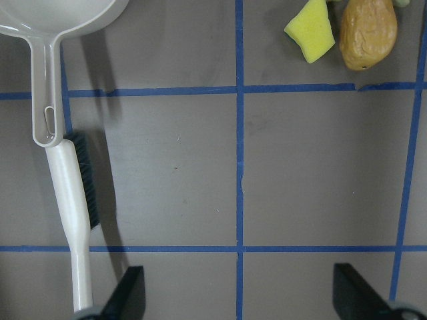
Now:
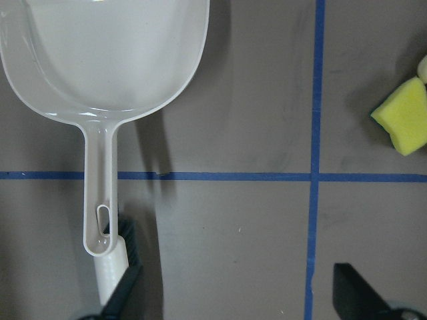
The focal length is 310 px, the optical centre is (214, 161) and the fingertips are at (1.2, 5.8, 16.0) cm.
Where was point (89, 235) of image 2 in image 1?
[37, 130]
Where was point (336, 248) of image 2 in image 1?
[260, 152]
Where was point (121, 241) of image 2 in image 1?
[70, 144]
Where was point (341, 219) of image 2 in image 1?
[263, 126]
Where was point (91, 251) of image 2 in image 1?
[40, 142]
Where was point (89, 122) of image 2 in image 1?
[34, 36]
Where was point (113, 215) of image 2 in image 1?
[58, 114]
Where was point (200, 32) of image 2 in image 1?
out of view
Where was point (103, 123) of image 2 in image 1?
[46, 35]
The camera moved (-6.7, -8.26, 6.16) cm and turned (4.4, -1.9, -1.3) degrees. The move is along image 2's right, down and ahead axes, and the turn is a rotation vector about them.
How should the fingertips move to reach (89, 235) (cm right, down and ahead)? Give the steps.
In image 1: (37, 130)
Lens distortion: small
With the camera's turn undone = (37, 130) rotated by (-4.4, 1.9, 1.3) degrees = (52, 150)
Shift in y = 150 − 235 = -85 px
Pixels from centre = 150 − 161 = -11 px
Depth = (focal length × move down − pixels from centre × move ahead) ÷ shift = (310 × (-8.26) − (-11) × 6.16) ÷ (-85) = (-2560.6 − (-67.76)) ÷ (-85) = -2492.84 ÷ (-85) = 29.3 cm
Right of the camera = (x − centre x) × depth ÷ focal length = (89 − 214) × 29.3 ÷ 310 = -11.8 cm
Down from the camera = (y − centre y) × depth ÷ focal length = (235 − 161) × 29.3 ÷ 310 = 7.0 cm
From the fingertips = (right, down, depth) − fingertips = (-11.8, 7.0, 29.3) − (1.2, 5.8, 16.0) = (-13.0, 1.2, 13.3) cm
If I closed now, would that point be between the fingertips? no
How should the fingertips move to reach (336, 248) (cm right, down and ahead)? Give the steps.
In image 1: (260, 152)
Lens distortion: small
With the camera's turn undone = (260, 152) rotated by (-4.4, 1.9, 1.3) degrees = (271, 177)
Shift in y = 177 − 248 = -71 px
Pixels from centre = 177 − 161 = 16 px
Depth = (focal length × move down − pixels from centre × move ahead) ÷ shift = (310 × (-8.26) − 16 × 6.16) ÷ (-71) = (-2560.6 − 98.56) ÷ (-71) = -2659.16 ÷ (-71) = 37.5 cm
Right of the camera = (x − centre x) × depth ÷ focal length = (336 − 214) × 37.5 ÷ 310 = 14.8 cm
Down from the camera = (y − centre y) × depth ÷ focal length = (248 − 161) × 37.5 ÷ 310 = 10.5 cm
From the fingertips = (right, down, depth) − fingertips = (14.8, 10.5, 37.5) − (1.2, 5.8, 16.0) = (13.6, 4.7, 21.5) cm
If I closed now, would that point be between the fingertips? no
